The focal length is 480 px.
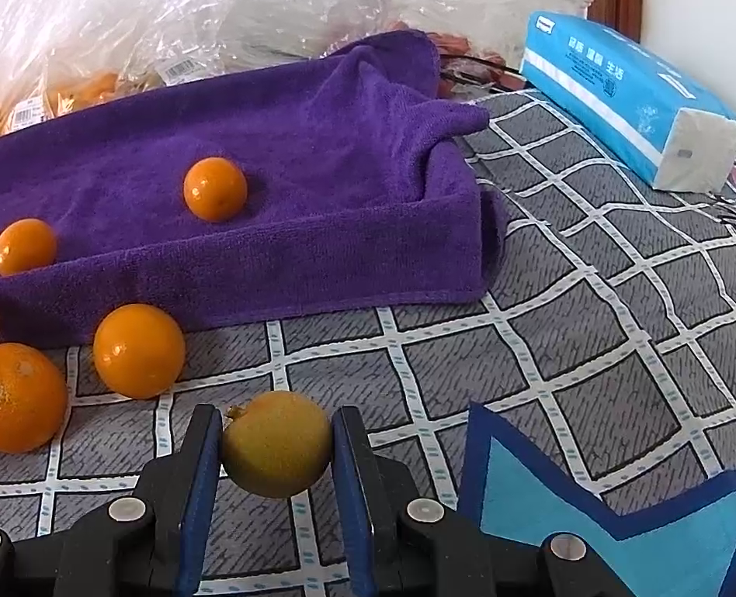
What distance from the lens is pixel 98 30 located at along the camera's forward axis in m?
0.333

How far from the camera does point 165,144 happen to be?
292mm

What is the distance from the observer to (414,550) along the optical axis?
0.246 ft

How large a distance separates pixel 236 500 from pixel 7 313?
0.122 meters

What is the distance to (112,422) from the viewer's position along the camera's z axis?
0.473ft

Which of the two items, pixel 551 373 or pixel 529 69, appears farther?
pixel 529 69

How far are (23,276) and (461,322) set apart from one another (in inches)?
6.74

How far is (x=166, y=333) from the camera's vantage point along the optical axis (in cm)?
15.1

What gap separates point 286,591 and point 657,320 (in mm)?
165

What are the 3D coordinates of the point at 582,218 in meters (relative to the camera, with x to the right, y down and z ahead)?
(0.108, -0.039, 0.218)

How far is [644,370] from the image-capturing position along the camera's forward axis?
145 mm

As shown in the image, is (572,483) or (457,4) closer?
(572,483)

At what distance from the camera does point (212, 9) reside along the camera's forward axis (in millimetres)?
305

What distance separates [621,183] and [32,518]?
0.995 feet

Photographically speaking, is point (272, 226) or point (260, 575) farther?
point (272, 226)

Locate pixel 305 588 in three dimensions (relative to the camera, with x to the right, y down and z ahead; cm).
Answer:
(-1.3, 7.7, 11.0)

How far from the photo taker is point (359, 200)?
0.756 ft
